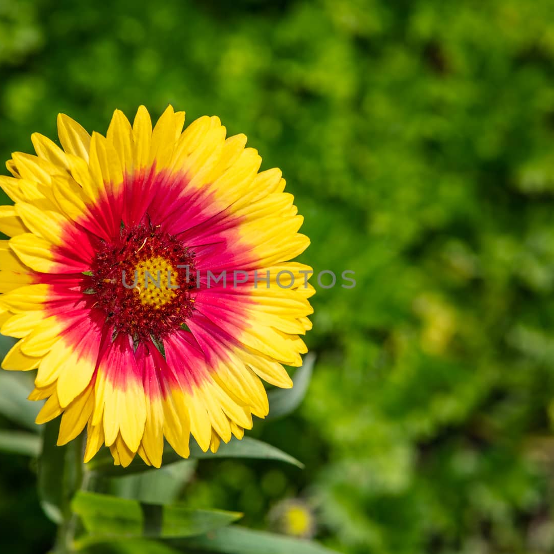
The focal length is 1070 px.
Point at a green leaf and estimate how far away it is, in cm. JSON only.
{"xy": [196, 453], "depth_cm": 22.3}
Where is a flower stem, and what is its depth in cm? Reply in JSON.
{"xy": [78, 484], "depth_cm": 23.2}
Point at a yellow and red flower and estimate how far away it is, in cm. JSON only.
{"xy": [158, 318], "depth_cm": 23.1}
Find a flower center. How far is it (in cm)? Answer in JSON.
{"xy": [142, 282], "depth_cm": 23.2}
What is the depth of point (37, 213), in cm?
20.2
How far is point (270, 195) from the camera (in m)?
0.217
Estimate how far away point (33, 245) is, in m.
0.203
